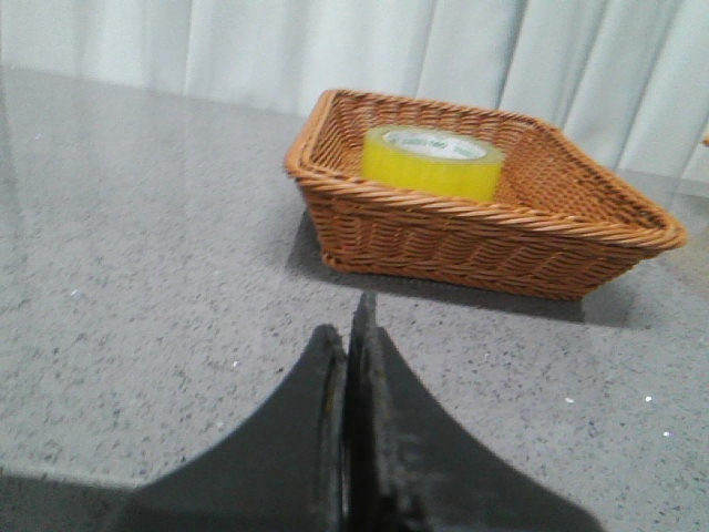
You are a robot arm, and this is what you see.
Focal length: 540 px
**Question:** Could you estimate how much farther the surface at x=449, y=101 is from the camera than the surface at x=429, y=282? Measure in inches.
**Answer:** 15.6 inches

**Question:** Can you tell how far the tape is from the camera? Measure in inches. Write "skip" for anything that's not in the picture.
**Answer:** 15.1 inches

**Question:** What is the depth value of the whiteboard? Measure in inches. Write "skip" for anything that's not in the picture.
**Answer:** skip

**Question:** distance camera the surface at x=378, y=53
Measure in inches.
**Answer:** 28.7 inches

